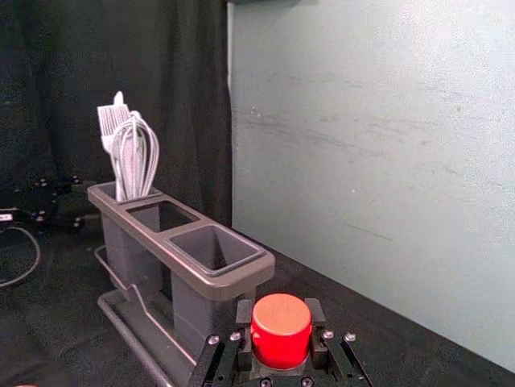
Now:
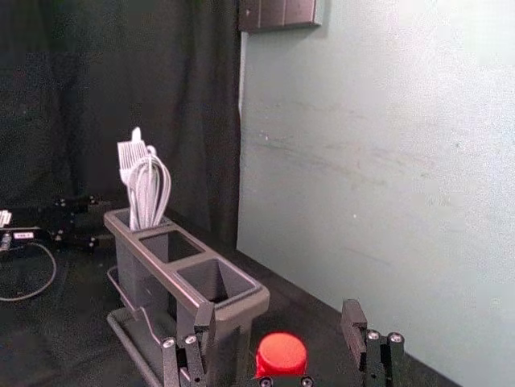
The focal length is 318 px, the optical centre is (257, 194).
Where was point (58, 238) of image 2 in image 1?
[39, 219]
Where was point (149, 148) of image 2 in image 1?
[133, 113]
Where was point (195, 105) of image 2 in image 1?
[183, 83]
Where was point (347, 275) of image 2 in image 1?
[346, 252]
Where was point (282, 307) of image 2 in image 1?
[283, 283]
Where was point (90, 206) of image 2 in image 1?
[73, 186]
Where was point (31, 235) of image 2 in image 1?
[10, 217]
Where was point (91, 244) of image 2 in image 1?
[76, 224]
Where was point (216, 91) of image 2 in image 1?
[203, 67]
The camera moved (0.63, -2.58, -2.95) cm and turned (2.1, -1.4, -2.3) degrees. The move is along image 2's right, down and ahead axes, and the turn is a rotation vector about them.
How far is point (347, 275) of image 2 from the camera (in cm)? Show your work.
Same point in image 1: (346, 252)
Lens distortion: small
Corrected for the turn = (346, 252) rotated by (-2.1, 1.4, 2.3) degrees = (352, 268)
Disparity in y = 268 - 275 = -7 px, too small to triangulate
Estimated depth ≈ 82.3 cm
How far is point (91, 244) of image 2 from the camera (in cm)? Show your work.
Same point in image 1: (76, 224)
Lens distortion: small
Corrected for the turn = (76, 224) rotated by (-2.1, 1.4, 2.3) degrees = (84, 228)
Disparity in y = 228 - 244 = -16 px
Pixels from centre = 228 - 194 = 34 px
Depth = (focal length × move down - pixels from centre × move ahead) / disparity = (318 × (-2.58) - 34 × (-2.95)) / (-16) = (-820.44 - (-100.3)) / (-16) = -720.14 / (-16) = 45.0 cm
